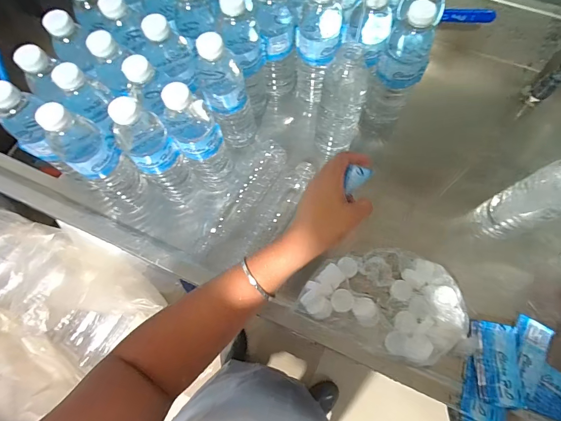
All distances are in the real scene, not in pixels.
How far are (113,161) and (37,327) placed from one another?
60.3 cm

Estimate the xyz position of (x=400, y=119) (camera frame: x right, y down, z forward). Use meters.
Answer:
(0.301, -0.229, 0.818)

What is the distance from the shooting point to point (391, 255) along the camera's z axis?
502mm

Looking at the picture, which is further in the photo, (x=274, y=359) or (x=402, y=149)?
(x=274, y=359)

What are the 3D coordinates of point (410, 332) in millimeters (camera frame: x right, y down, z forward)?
(176, 166, 442)

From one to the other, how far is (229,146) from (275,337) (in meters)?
0.910

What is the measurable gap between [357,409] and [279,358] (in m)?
0.331

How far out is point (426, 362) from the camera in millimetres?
422

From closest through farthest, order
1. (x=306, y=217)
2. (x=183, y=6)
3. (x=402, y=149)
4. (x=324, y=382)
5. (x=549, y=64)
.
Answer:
(x=306, y=217), (x=183, y=6), (x=549, y=64), (x=402, y=149), (x=324, y=382)

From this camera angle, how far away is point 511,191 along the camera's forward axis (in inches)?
16.61

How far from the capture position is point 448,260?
526mm

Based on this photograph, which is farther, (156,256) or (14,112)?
(156,256)

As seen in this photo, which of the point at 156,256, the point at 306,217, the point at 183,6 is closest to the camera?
the point at 306,217

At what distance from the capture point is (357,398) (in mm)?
1198

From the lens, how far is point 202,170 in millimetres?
523

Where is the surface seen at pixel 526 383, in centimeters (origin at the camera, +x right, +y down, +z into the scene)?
(32.4, 22.8, 42.9)

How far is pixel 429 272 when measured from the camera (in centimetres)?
46.2

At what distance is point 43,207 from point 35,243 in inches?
15.68

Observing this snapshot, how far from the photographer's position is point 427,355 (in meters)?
0.415

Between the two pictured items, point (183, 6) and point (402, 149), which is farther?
point (402, 149)

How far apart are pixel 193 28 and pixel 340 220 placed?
0.360 m

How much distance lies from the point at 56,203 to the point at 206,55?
0.368 m

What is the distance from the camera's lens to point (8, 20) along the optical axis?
0.986 metres
